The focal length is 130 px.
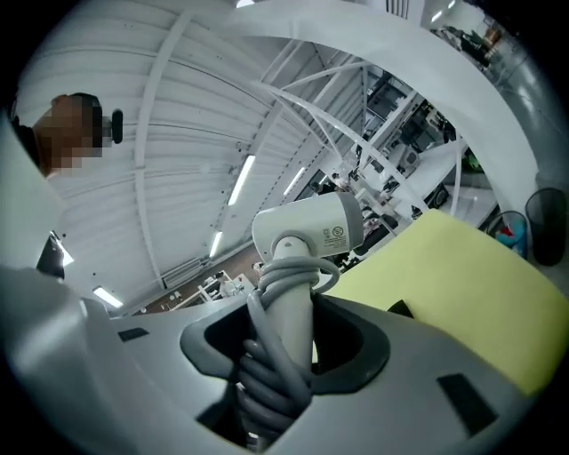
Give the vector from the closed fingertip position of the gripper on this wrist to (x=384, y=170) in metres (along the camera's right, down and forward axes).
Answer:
(0.899, -0.584, 0.898)

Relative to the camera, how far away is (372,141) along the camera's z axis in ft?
1.816

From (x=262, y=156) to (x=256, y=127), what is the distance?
2.833 feet

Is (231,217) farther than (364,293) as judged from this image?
Yes

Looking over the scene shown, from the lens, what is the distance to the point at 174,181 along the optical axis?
1730 mm

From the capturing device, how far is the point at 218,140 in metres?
1.810

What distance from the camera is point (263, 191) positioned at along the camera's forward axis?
438.8 centimetres

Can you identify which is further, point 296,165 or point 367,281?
point 296,165

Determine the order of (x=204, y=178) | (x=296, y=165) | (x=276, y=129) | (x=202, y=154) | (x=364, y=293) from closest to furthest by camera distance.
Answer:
(x=364, y=293), (x=202, y=154), (x=204, y=178), (x=276, y=129), (x=296, y=165)

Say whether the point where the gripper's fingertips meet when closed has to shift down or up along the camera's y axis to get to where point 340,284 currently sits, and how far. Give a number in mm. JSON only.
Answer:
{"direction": "down", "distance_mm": 193}

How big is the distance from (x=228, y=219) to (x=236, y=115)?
9.579ft

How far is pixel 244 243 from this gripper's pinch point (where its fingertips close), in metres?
5.787

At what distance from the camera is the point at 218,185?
8.526ft

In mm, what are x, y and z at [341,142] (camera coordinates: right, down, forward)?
(728, -1122, 1508)

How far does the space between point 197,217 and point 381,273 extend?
11.183 feet

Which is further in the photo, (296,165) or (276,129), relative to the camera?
(296,165)

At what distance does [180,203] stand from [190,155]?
970 millimetres

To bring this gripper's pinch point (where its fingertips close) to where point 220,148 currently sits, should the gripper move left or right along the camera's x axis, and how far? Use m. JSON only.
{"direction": "left", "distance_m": 1.092}

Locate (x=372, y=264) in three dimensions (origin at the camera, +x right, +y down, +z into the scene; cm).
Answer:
(33.9, 13.8, 46.4)

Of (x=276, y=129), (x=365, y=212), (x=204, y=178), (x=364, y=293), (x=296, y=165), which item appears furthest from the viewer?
(x=296, y=165)

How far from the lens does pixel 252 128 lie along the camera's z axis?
6.891 ft

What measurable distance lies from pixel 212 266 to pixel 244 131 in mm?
4346

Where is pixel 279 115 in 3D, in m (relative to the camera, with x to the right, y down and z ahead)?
(-0.109, -2.029, 1.987)

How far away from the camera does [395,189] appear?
3.233 feet

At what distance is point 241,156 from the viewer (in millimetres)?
2476

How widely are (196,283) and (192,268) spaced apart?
0.564 m

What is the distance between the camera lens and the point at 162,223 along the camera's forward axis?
204.9cm
